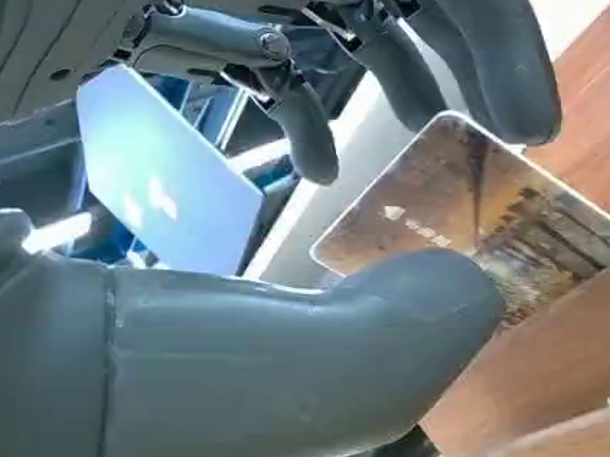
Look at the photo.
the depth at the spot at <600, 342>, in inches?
about 4.3 in

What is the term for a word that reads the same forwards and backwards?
Such a word is called a palindrome.

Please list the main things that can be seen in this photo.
Robotic fingers, a printed card, a pale panel, a wooden surface

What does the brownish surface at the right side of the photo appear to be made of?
It appears to be made of wood or a wood-like material.

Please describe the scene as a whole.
Grey robotic fingers and a thumb are seen close up, with a rounded-corner card bearing a brown, scenic picture near their tips. A pale, shiny, flat panel appears to the left against a darker area with blue parts. A reddish-brown surface is visible at the right.

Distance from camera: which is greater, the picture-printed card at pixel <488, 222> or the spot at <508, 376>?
the spot at <508, 376>

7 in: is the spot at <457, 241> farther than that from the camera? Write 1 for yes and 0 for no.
0

